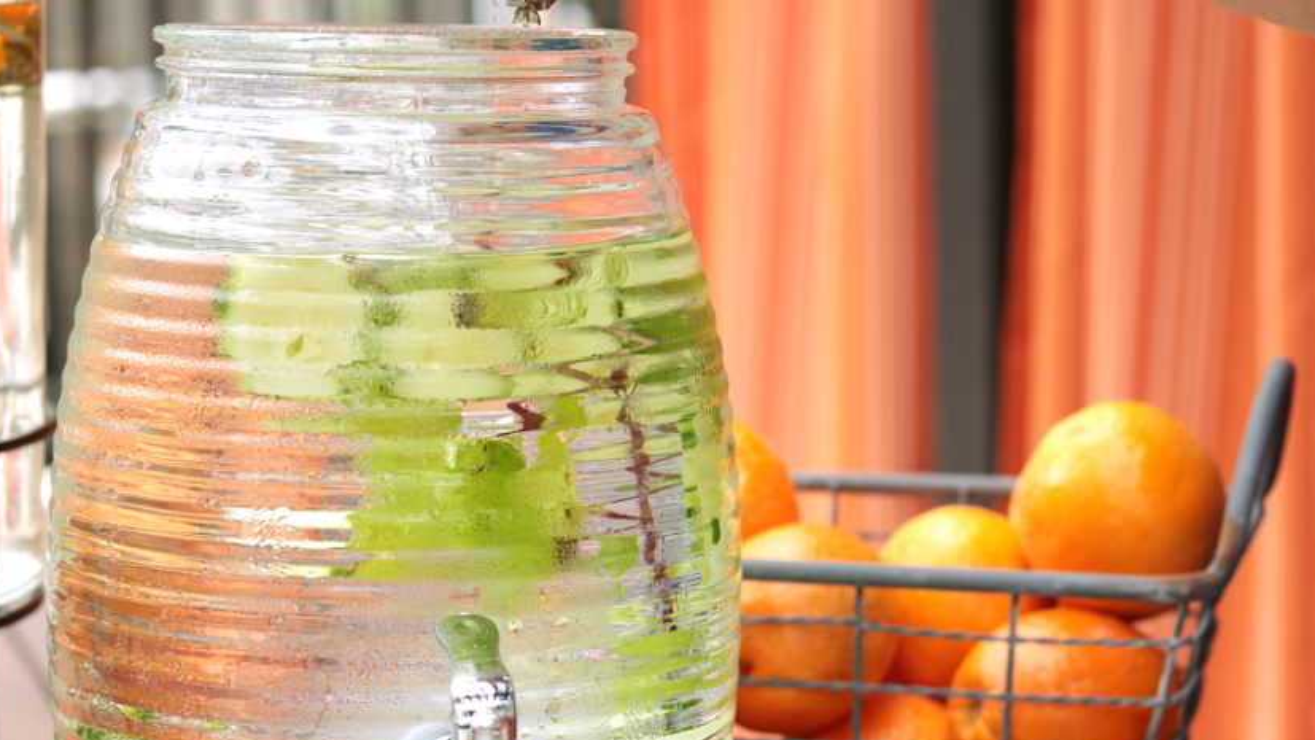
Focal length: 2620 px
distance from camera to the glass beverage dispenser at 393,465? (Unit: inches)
roughly 29.3 inches
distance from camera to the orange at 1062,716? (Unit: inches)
roughly 38.0 inches
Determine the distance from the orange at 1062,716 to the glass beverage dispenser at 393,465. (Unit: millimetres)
roughly 330 millimetres
